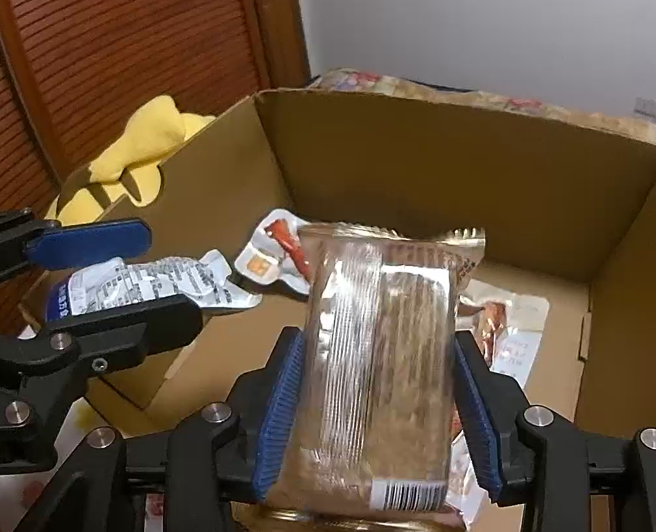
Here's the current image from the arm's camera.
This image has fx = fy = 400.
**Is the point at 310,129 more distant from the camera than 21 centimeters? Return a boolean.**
True

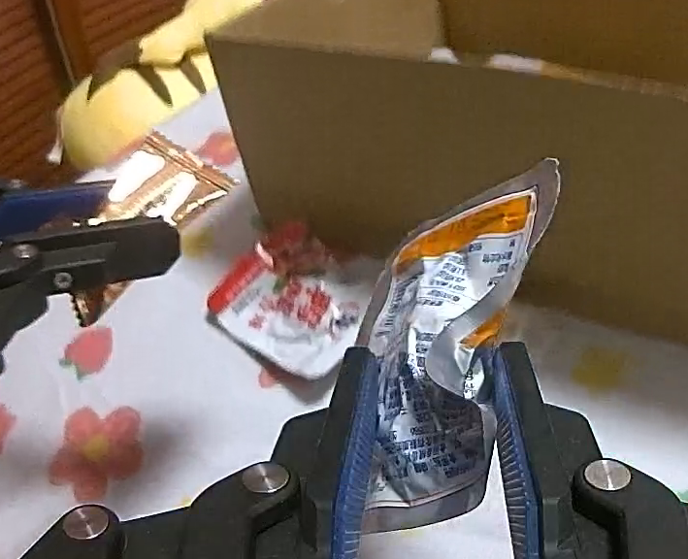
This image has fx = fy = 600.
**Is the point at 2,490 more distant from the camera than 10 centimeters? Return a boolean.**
True

